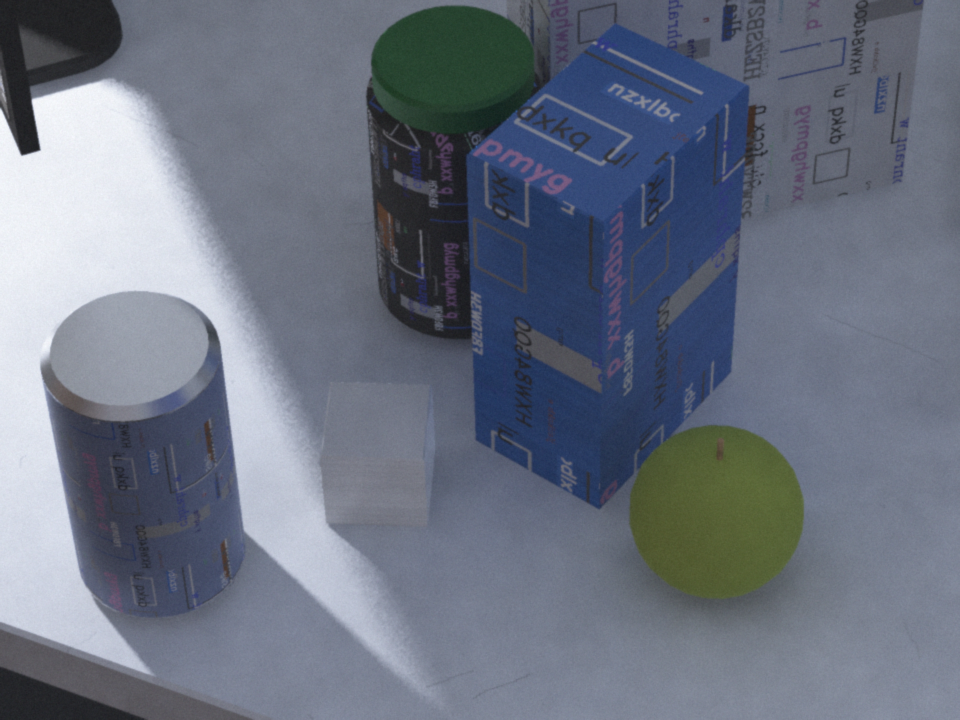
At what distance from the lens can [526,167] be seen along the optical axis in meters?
1.040

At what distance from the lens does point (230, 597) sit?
1.108 meters

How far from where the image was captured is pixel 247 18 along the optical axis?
135.0 cm

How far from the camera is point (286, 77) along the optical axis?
1.320 meters

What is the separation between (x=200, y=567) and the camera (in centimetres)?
108.3

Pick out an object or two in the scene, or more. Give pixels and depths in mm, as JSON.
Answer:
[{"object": "box", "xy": [605, 261], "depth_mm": 1034}]

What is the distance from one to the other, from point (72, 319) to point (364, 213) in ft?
0.787

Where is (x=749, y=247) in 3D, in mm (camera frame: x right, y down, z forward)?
(118, -49, 1236)

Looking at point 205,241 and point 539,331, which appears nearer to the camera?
point 539,331

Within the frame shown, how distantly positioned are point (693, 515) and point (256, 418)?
8.20 inches

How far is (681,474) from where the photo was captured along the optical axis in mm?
1068

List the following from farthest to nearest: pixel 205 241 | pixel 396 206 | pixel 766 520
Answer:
pixel 205 241
pixel 396 206
pixel 766 520

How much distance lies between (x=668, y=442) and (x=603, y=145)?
0.121 meters

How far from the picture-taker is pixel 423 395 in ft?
3.687

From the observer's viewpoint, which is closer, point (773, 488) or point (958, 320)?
point (773, 488)

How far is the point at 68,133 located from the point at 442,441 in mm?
259

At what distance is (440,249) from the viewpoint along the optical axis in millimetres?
1156

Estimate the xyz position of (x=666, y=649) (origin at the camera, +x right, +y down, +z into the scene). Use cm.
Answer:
(7.2, 11.1, 108.6)
